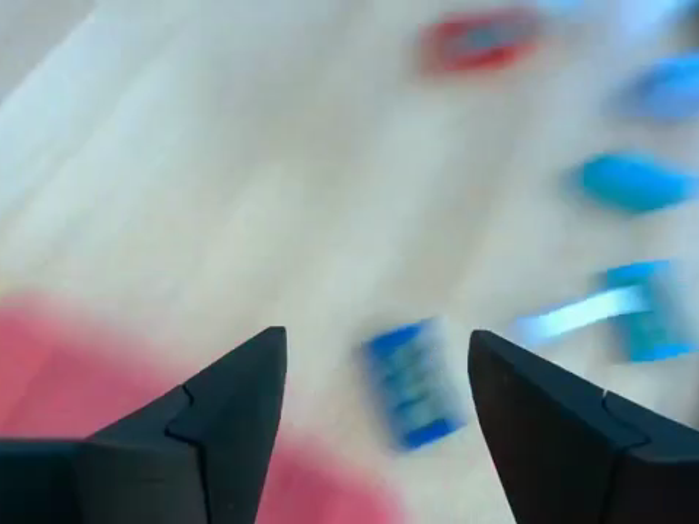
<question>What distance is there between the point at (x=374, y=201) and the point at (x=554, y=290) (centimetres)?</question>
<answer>About 13.0 cm apart.</answer>
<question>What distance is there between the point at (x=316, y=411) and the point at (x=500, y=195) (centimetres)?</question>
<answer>About 18.2 cm apart.</answer>
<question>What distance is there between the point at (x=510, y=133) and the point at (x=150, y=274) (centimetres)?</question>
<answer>About 25.2 cm apart.</answer>
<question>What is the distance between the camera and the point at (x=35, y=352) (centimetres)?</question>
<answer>It's about 22.5 cm away.</answer>
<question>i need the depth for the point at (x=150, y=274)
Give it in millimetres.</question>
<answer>Depth: 249 mm.</answer>
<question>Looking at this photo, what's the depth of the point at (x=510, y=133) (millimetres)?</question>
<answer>Roughly 330 mm from the viewpoint.</answer>
